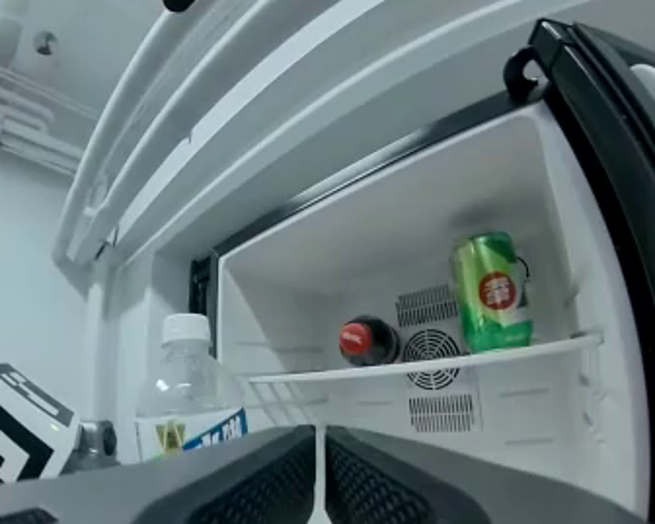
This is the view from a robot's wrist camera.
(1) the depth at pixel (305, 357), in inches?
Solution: 16.8 inches
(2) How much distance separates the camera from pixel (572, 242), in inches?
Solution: 7.0 inches
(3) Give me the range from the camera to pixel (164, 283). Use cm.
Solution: 161.4 centimeters
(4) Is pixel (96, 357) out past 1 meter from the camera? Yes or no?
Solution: yes
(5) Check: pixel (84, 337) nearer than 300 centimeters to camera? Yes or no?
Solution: yes
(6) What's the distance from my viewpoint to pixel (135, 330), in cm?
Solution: 154.3 centimeters
